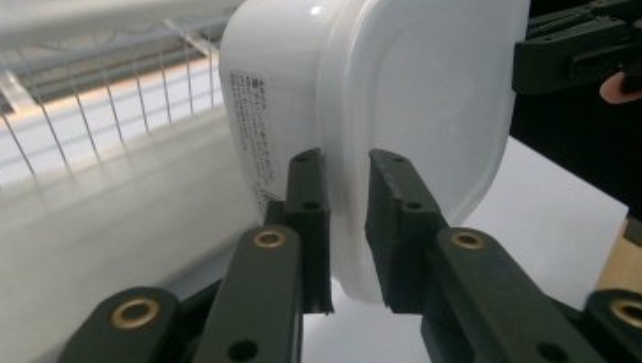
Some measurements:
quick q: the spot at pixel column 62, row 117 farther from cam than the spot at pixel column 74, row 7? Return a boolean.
True
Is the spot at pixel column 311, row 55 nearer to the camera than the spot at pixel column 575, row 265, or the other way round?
The spot at pixel column 311, row 55.
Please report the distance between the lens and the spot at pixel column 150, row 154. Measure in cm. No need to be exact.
36 centimetres.
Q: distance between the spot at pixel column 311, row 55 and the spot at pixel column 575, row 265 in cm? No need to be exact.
38 centimetres.
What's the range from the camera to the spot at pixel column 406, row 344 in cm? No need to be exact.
29 centimetres.
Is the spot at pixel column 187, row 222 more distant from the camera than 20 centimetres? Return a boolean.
True
